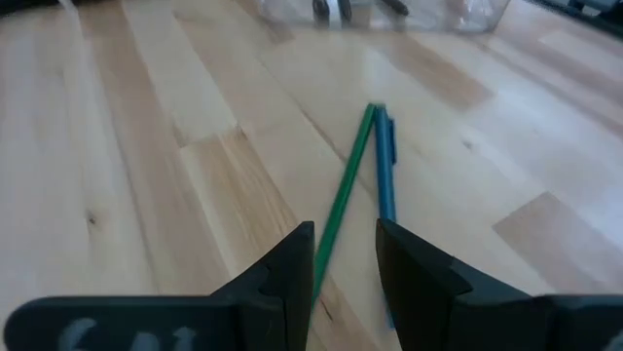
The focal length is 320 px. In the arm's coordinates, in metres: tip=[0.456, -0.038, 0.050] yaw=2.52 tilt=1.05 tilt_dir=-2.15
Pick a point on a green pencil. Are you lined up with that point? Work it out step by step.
Green pencil: at (338, 208)
Going straight down, the gripper lands at: (344, 292)
Offset right in the picture ≈ -0.001 m
Offset up in the picture ≈ 0.046 m
Picture right, in the arm's axes = (cos(yaw), sin(yaw)) = (cos(2.52), sin(2.52)) = (-0.813, 0.582)
Picture up, in the arm's axes = (-sin(yaw), cos(yaw)) = (-0.582, -0.813)
Move = offset right · picture right + offset up · picture up = -0.001 · (-0.813, 0.582) + 0.046 · (-0.582, -0.813) = (-0.026, -0.038) m
New position = tip + move = (0.456, -0.038) + (-0.026, -0.038) = (0.430, -0.076) m
Distance to move = √((-0.026)² + (-0.038)²) = 0.046 m
Lined up (within 0.02 m)? 0.046 ≥ 0.02, so no
